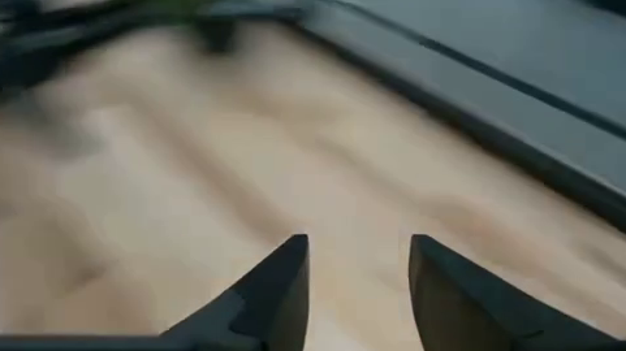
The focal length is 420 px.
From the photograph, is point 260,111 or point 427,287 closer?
point 427,287

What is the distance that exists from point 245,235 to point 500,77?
0.92 m

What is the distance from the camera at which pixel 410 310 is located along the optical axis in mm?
313

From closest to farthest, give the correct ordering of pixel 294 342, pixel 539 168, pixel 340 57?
pixel 294 342 → pixel 539 168 → pixel 340 57

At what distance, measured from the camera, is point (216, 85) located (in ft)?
1.59

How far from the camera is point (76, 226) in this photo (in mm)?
364

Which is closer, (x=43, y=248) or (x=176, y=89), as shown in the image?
(x=43, y=248)

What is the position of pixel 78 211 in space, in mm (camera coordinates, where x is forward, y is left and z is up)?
(375, 207, -32)

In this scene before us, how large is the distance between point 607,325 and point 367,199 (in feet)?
0.67

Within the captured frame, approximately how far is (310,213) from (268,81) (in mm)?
192

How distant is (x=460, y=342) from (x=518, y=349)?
0.062ft

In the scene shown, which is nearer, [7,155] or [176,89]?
[7,155]

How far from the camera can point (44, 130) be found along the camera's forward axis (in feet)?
1.45

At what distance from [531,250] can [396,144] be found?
15.6cm

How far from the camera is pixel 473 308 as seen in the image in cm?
6.9

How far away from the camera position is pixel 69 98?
47.4cm

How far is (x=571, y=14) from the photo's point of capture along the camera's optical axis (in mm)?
865

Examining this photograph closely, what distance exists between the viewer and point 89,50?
0.53 metres

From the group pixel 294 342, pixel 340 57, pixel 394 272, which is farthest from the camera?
pixel 340 57

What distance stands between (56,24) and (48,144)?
0.21 metres

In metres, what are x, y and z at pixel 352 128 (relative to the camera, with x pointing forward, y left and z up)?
(0.439, -0.041, 0.049)

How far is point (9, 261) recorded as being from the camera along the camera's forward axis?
0.34 meters

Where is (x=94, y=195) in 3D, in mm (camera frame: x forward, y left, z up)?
(385, 198, -18)
